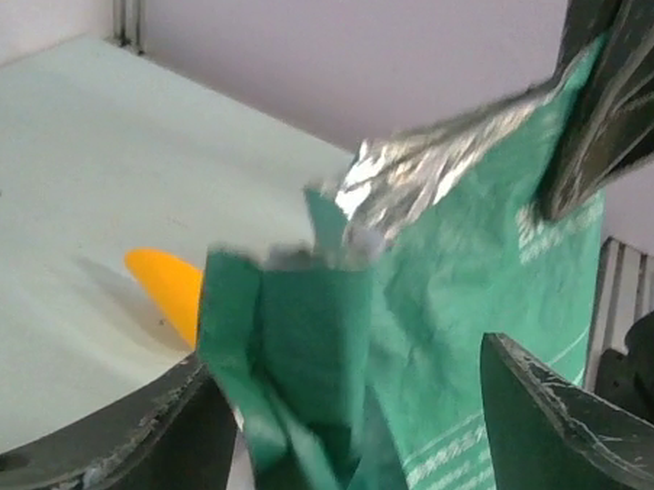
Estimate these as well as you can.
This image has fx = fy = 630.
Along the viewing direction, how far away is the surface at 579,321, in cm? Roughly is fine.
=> about 21 centimeters
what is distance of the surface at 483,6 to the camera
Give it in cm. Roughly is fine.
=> about 71 centimeters
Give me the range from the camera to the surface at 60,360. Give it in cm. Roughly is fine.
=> about 49 centimeters
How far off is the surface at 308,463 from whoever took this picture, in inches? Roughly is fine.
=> about 4 inches
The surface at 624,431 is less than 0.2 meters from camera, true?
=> yes
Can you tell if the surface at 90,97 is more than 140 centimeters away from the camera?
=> no
